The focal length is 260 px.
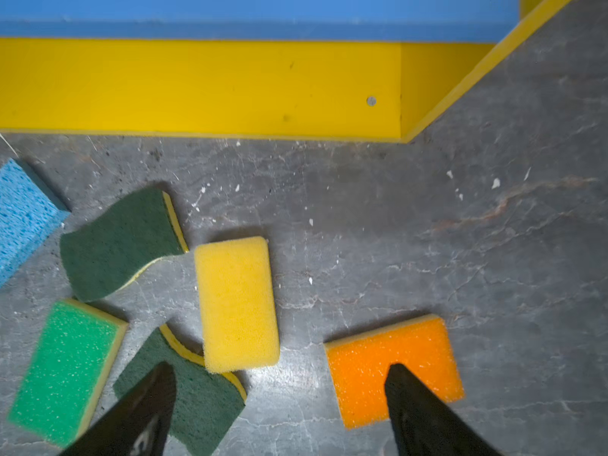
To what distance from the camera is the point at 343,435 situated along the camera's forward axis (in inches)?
10.25

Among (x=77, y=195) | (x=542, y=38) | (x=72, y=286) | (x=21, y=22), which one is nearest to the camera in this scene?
(x=21, y=22)

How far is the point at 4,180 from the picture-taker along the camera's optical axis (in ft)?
0.776

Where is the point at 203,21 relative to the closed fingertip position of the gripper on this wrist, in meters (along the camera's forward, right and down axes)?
(0.033, -0.045, -0.150)

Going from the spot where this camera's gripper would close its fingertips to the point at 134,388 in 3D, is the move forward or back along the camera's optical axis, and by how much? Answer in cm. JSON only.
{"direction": "back", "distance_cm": 2.1}

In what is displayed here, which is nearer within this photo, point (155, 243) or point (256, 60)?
point (155, 243)

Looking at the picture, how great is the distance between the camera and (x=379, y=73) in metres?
0.272

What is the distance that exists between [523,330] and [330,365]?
19.8 centimetres

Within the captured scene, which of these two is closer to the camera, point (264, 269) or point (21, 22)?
point (21, 22)

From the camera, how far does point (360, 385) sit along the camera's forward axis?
9.63 inches

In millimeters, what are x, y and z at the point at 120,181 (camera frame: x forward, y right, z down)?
(261, -199, -47)

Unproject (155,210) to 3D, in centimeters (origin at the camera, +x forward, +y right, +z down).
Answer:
(24.0, -14.6, -1.6)

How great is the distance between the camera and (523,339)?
0.275 metres

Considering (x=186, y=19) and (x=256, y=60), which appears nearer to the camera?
(x=186, y=19)

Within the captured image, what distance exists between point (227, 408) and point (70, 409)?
0.494 ft

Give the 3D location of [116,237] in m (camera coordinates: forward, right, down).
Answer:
(0.235, -0.184, 0.008)

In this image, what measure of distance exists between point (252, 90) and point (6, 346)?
1.186 feet

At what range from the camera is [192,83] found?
0.853ft

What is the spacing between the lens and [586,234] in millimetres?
285

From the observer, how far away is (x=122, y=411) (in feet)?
0.214

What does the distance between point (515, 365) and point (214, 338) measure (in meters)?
0.299

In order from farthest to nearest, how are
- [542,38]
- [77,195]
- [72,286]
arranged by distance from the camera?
[542,38] → [77,195] → [72,286]

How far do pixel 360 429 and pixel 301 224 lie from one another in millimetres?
202

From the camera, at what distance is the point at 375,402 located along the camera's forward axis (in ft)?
0.802

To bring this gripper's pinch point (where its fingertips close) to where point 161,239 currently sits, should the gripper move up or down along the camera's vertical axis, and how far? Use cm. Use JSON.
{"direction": "up", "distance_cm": 4.1}

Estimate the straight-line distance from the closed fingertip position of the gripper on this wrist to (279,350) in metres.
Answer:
0.160

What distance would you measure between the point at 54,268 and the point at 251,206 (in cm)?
21.9
